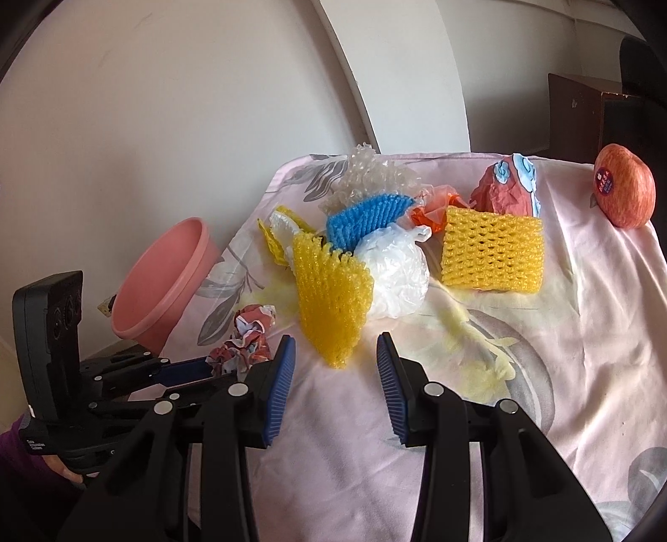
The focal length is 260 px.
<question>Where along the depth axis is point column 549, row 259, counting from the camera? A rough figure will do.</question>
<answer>0.16 m</answer>
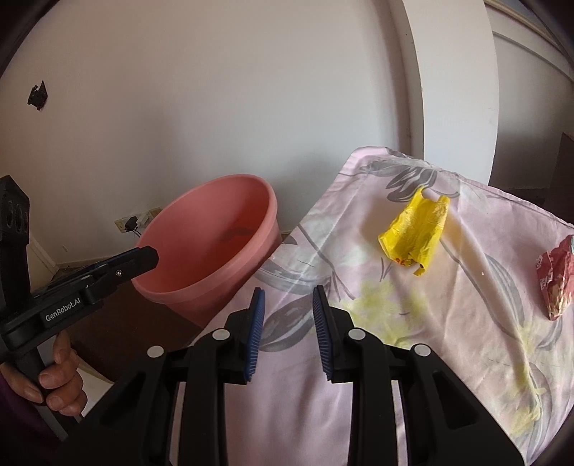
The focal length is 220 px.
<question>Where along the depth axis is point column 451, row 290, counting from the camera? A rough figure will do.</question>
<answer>0.15 m</answer>
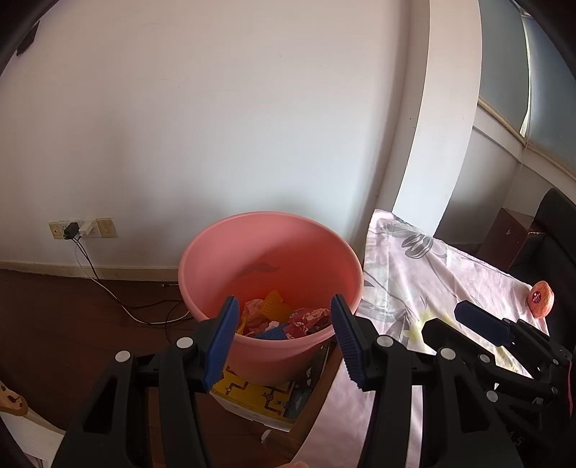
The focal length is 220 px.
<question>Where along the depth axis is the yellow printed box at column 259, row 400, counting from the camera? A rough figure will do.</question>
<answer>0.32 m</answer>
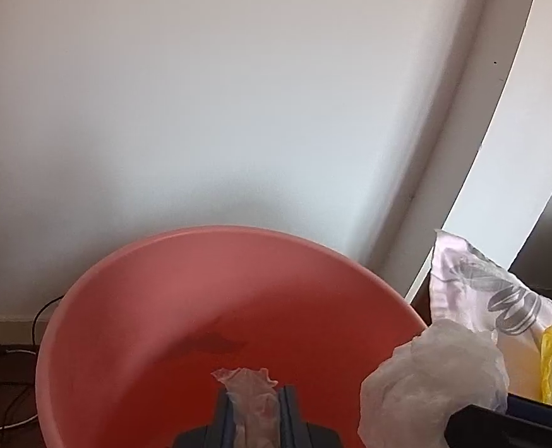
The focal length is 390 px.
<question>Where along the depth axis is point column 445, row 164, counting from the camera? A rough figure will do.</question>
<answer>0.65 m</answer>
